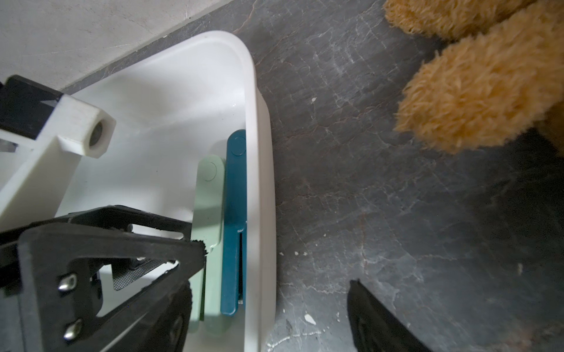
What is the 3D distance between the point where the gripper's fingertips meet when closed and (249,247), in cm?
2.3

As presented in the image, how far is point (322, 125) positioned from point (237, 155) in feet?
0.265

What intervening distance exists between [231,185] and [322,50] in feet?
0.495

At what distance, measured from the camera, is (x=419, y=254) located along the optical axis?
137mm

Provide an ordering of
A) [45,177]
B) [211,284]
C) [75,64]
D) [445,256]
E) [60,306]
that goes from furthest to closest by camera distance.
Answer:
[75,64]
[211,284]
[445,256]
[45,177]
[60,306]

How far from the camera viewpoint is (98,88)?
0.657ft

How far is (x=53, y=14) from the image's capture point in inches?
11.92

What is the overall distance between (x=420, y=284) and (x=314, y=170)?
0.106 metres

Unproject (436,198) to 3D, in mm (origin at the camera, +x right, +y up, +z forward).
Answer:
(116, -15, 139)

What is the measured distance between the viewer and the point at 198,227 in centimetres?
17.5

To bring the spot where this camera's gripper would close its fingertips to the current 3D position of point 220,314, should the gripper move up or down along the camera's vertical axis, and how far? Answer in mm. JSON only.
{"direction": "down", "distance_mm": 52}

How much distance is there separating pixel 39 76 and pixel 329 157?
0.619 m

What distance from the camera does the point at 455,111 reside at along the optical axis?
8.5 centimetres

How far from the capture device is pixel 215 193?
6.87 inches

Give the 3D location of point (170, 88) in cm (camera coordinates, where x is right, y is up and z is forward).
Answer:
(-10.1, 8.2, 19.8)

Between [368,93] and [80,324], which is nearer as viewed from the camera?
[80,324]

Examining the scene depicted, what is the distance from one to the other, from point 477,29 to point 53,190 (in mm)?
265

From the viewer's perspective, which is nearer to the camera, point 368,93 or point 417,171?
point 417,171

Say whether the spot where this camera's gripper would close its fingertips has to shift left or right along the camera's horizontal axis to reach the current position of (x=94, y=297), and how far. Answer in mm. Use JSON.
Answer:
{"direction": "left", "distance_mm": 87}

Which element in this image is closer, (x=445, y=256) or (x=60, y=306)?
(x=60, y=306)

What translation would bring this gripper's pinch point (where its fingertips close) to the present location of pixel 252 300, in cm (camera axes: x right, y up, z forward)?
(-1.0, -1.0, 0.8)

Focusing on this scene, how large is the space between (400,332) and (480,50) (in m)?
0.110

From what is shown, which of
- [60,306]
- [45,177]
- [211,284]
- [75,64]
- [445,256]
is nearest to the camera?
[60,306]

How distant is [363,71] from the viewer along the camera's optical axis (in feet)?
0.574

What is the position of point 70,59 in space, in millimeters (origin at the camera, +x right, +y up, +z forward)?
(-385, 210, 377)

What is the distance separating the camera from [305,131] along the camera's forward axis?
18.6cm

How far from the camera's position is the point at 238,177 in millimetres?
168
